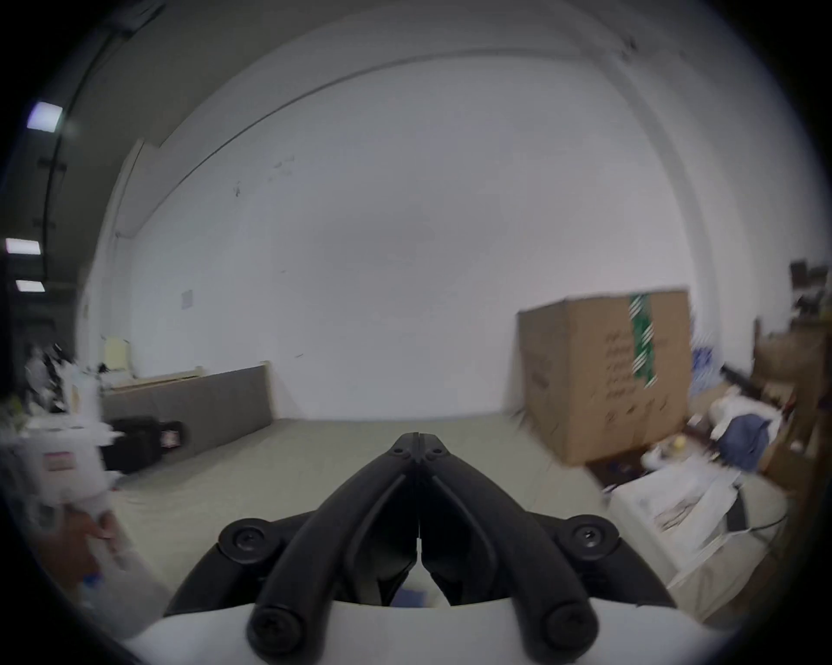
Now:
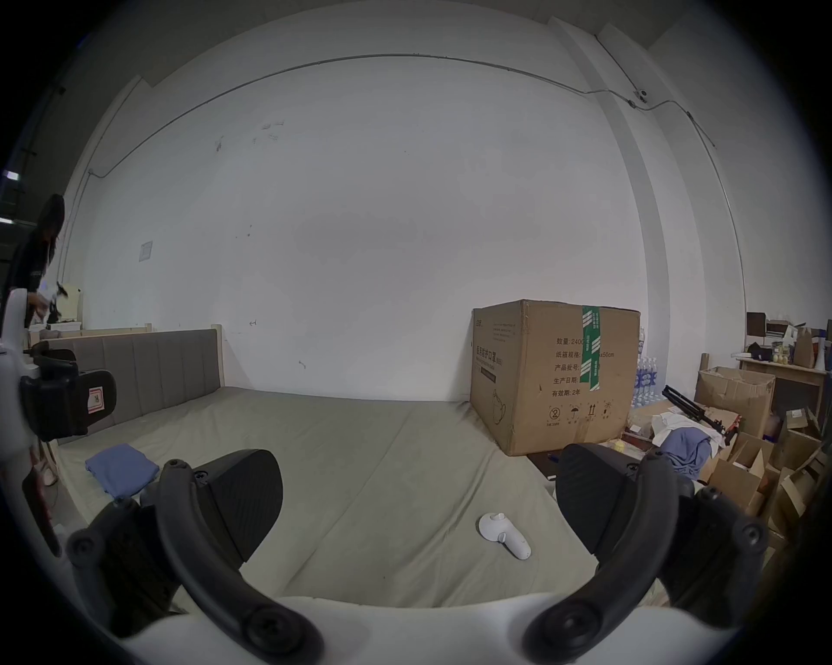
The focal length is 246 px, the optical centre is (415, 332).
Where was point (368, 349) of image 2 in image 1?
[416, 368]
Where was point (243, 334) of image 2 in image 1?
[291, 367]
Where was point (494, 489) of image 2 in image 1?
[550, 506]
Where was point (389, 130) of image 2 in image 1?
[397, 145]
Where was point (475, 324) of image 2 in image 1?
[521, 328]
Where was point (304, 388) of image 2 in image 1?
[357, 413]
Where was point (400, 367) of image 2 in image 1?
[450, 382]
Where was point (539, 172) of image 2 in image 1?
[556, 157]
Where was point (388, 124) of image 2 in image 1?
[396, 139]
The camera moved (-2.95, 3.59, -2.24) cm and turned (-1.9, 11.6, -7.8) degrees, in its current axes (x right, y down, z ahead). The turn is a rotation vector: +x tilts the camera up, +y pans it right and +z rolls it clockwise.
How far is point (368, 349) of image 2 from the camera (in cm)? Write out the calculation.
In image 1: (416, 368)
Lens distortion: small
With the camera's turn undone = (416, 368) rotated by (1.9, -11.6, 7.8) degrees = (361, 357)
Shift in y = 357 − 349 = 8 px, too small to triangulate
Estimated depth ≈ 127.8 cm
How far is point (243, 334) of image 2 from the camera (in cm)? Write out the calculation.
In image 1: (291, 367)
Lens distortion: too large to triangulate
Estimated depth ≈ 125.1 cm
